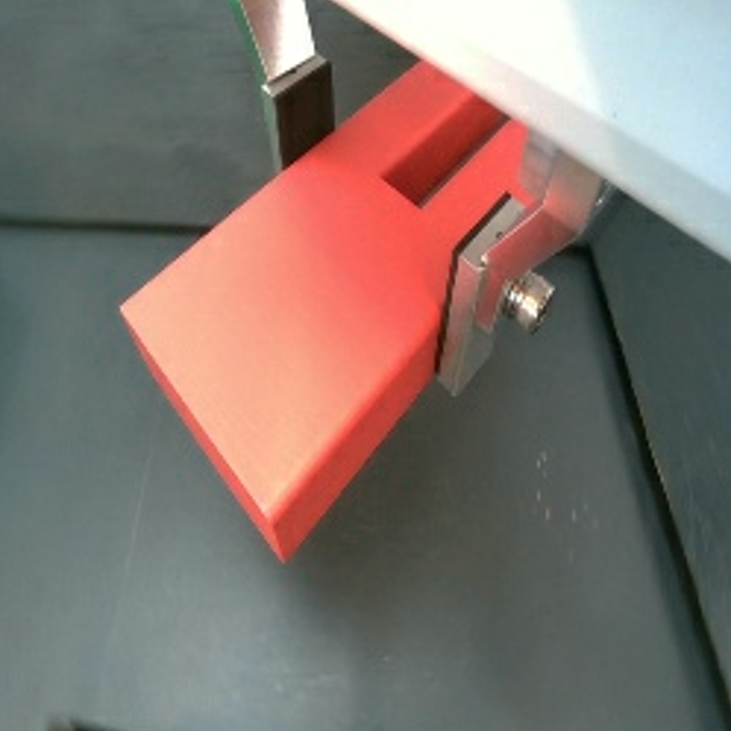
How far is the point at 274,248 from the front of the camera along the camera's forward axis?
0.136m

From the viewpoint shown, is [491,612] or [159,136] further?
[159,136]

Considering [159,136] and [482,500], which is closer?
[482,500]

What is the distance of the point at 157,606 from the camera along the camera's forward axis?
0.195 m

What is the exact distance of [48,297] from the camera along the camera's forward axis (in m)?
0.265

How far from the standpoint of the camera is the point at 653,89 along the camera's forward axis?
0.058m

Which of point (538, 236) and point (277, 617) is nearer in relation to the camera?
point (538, 236)

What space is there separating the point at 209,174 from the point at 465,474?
200 millimetres

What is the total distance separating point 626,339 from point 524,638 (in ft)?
0.452

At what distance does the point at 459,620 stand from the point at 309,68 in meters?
0.173

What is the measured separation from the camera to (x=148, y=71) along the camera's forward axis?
26.6cm

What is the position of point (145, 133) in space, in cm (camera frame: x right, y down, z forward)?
(-13.4, -10.6, 27.3)

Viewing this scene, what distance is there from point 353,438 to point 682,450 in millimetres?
187

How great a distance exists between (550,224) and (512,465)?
14.3cm

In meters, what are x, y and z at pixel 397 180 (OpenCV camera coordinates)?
(0.011, -0.048, 0.158)

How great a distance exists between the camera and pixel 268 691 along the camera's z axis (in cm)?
18.3

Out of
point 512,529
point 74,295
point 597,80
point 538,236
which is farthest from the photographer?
point 74,295

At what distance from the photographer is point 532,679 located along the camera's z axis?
0.190m

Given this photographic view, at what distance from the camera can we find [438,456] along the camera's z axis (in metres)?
0.232

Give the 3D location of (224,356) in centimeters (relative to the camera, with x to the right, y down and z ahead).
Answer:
(-3.7, -0.2, 11.9)

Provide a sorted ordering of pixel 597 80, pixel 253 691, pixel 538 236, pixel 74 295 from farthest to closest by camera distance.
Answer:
pixel 74 295 → pixel 253 691 → pixel 538 236 → pixel 597 80

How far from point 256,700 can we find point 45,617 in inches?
3.76

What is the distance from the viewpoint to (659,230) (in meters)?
0.262
